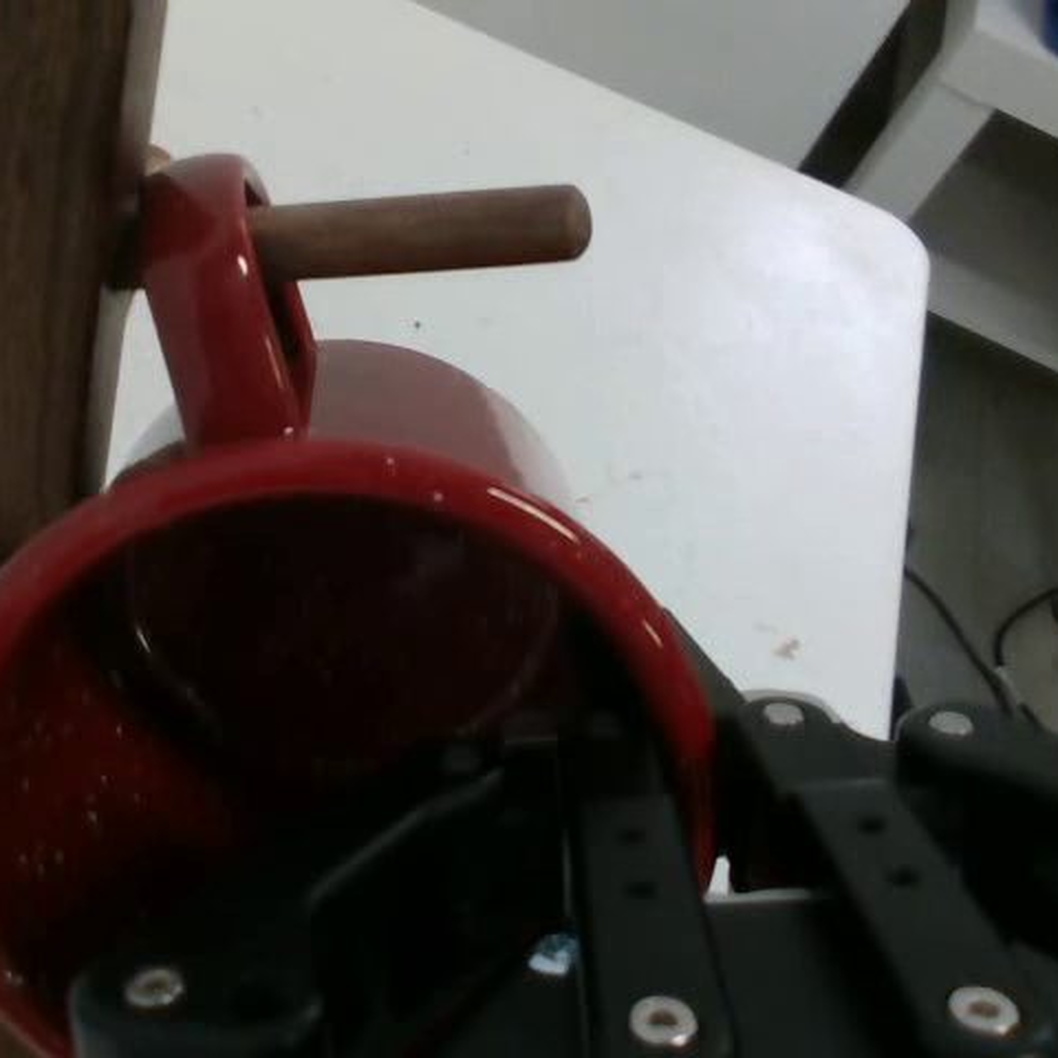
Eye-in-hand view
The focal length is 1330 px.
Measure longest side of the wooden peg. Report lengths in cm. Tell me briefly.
The longest visible dimension of the wooden peg is 4.0 centimetres.
